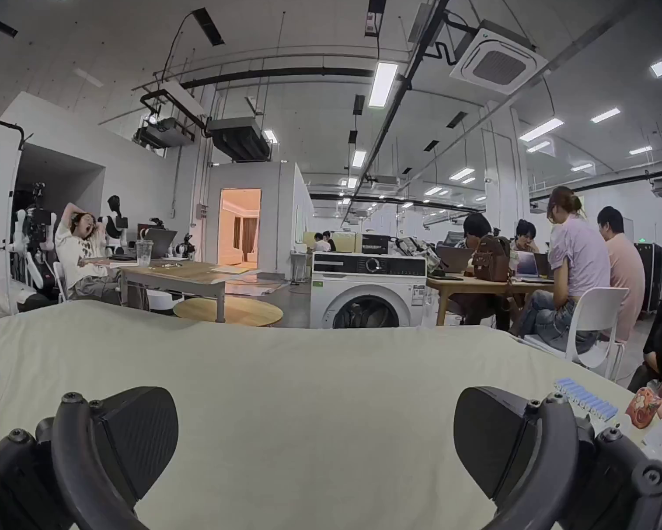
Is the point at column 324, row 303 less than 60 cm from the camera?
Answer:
No
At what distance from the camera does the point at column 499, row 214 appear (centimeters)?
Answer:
532.9 cm
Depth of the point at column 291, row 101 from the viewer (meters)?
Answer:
6.057 m
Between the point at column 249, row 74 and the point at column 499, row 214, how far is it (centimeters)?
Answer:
623.6 cm
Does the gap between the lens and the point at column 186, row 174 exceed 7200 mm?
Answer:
No
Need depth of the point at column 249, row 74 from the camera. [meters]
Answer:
3.087 m
